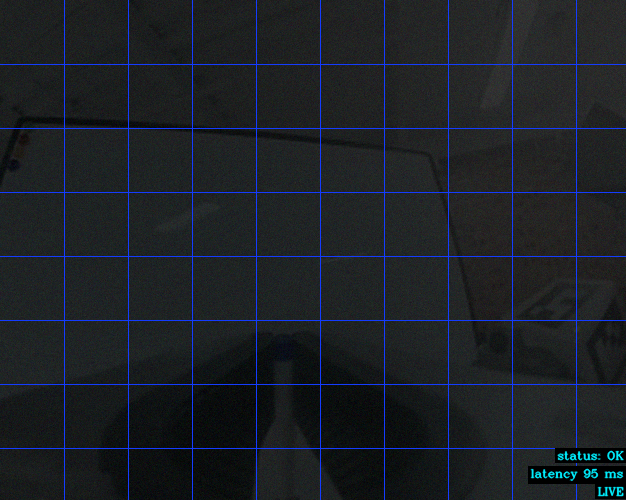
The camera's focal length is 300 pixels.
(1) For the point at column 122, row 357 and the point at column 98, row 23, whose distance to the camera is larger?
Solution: The point at column 98, row 23
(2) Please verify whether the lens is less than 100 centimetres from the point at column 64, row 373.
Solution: Yep
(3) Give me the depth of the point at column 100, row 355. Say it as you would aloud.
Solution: Forty-seven centimetres
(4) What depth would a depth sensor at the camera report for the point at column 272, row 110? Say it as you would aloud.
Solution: Two hundred twenty-one centimetres
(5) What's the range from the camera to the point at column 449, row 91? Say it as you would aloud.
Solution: Two hundred nineteen centimetres
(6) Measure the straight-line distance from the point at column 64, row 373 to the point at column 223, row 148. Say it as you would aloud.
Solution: Fifty-eight centimetres
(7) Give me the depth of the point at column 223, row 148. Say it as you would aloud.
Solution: Sixty-five centimetres
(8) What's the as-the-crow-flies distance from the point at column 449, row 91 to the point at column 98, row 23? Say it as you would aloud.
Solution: Two hundred sixty-two centimetres
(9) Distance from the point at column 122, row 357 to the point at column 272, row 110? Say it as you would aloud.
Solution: Two hundred seventeen centimetres
